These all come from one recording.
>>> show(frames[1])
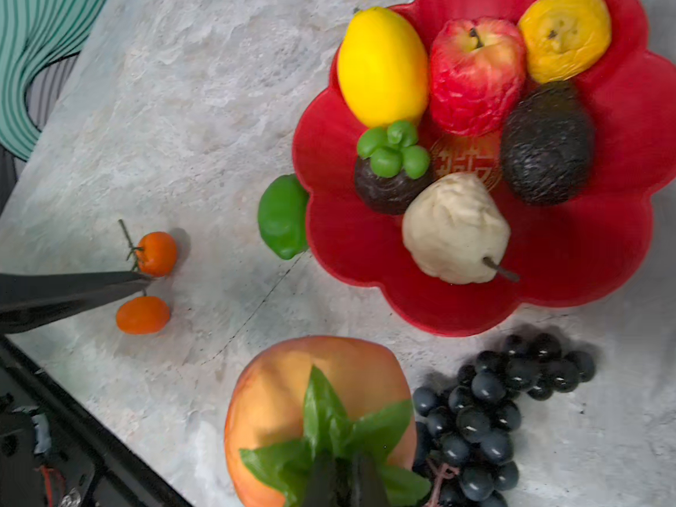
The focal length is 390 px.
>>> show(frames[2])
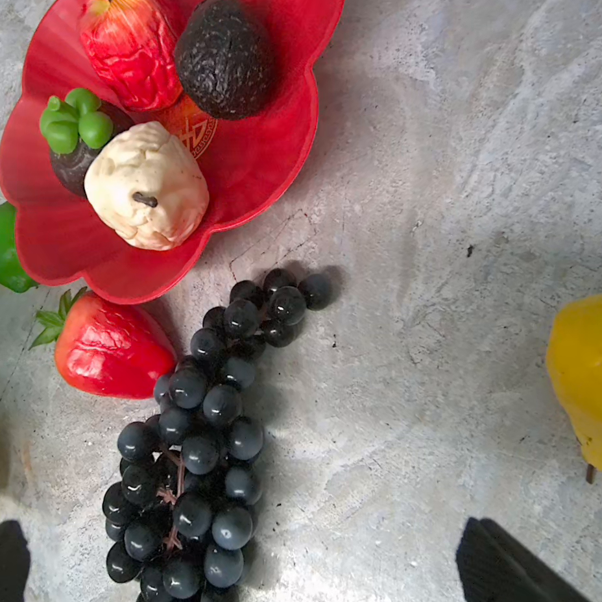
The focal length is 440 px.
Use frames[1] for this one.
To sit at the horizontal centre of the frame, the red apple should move left.
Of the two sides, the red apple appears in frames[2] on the left.
